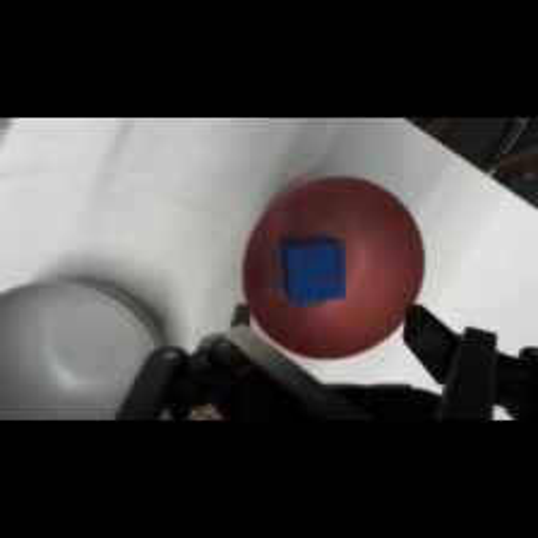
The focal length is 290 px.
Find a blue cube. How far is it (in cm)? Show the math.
Position in the image: (313, 272)
Edge pixels: (282, 271), (344, 271)
Span in pixels = 344 - 282 = 62 px
Actual span: about 6.1 cm
Distance = focal length * actual span / span in pixels = 290 * 6.1 / 62 = 28.5 cm
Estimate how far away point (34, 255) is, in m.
0.29
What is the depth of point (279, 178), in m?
0.30
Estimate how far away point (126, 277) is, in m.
0.31
